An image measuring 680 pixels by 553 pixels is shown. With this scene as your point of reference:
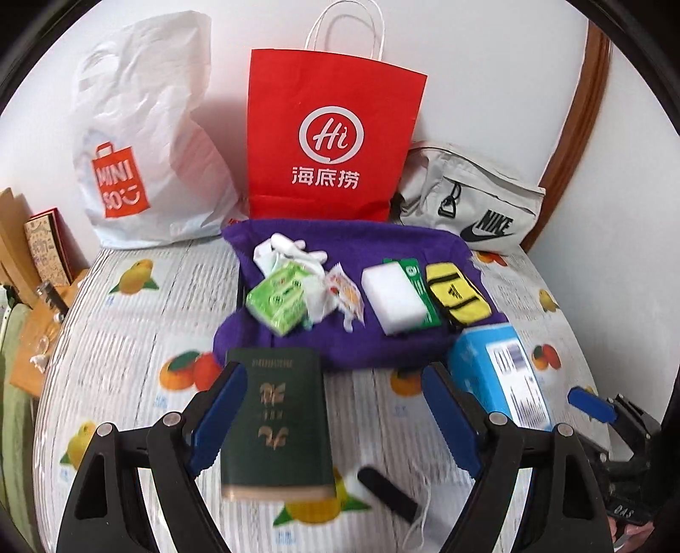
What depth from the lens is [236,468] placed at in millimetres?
137

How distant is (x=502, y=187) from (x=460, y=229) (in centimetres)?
12.6

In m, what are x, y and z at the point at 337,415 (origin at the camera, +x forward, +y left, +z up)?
(0.234, -0.002, -0.116)

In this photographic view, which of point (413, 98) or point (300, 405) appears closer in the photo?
point (300, 405)

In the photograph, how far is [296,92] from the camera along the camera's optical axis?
0.249 meters

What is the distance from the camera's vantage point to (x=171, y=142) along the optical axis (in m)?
0.205

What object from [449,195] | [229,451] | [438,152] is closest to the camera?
[229,451]

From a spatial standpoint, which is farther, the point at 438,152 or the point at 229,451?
the point at 438,152

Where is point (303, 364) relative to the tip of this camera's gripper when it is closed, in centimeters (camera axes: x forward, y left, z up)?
(6.7, 2.5, -1.9)

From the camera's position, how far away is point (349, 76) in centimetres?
23.8

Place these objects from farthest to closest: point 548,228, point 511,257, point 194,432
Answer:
1. point 548,228
2. point 511,257
3. point 194,432

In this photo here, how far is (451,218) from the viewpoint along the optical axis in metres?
0.405

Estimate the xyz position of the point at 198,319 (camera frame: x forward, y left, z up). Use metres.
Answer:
(0.270, 0.158, -0.027)

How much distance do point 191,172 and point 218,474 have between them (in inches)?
12.92

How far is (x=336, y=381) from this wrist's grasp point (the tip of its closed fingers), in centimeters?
13.7

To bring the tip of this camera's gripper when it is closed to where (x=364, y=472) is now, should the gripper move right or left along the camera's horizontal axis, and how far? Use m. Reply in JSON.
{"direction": "right", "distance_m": 0.027}

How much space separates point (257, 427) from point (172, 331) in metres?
0.169

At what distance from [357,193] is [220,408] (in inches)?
14.10

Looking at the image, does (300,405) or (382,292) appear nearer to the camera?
(300,405)

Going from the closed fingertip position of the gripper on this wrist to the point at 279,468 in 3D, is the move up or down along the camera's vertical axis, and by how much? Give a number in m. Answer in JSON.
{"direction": "down", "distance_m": 0.080}

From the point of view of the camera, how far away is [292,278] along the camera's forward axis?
0.273 m

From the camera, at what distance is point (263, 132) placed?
0.287 m

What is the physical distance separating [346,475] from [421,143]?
1.516ft

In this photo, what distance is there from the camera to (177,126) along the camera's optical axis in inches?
7.88

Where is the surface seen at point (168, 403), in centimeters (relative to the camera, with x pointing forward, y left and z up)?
(20.3, 16.5, -10.6)

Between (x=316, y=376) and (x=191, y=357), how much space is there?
0.473 feet

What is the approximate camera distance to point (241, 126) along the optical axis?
35.2 centimetres
